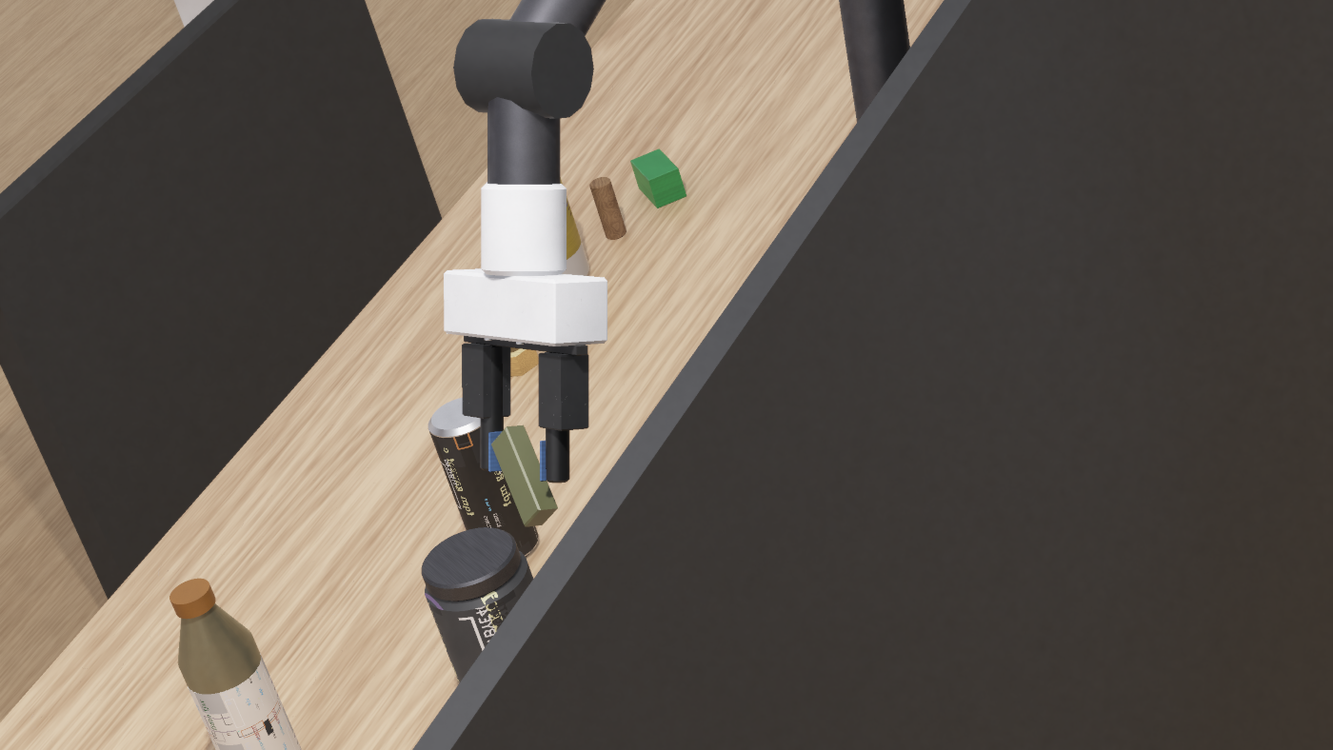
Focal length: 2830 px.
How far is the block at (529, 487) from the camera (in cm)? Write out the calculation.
Real span ≈ 6.4 cm
Opposite edges: (505, 428), (543, 522)
Span in the image = √((543 − 505)² + (522 − 428)²) = 101 px
Depth = focal length × real span ÷ span in the image = 2830 × 6.4 ÷ 101 = 179.3 cm
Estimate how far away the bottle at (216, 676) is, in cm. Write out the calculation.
Real span ≈ 5.6 cm
Opposite edges: (188, 689), (261, 657)
Span in the image = √((261 − 188)² + (689 − 657)²) = 80 px
Depth = focal length × real span ÷ span in the image = 2830 × 5.6 ÷ 80 = 198.1 cm
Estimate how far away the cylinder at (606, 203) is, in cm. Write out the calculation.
Real span ≈ 6.2 cm
Opposite edges: (598, 178), (617, 238)
Span in the image = √((617 − 598)² + (238 − 178)²) = 63 px
Depth = focal length × real span ÷ span in the image = 2830 × 6.2 ÷ 63 = 278.5 cm
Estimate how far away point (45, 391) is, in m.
3.360
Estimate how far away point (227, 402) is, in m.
3.668
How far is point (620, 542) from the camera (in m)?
1.453
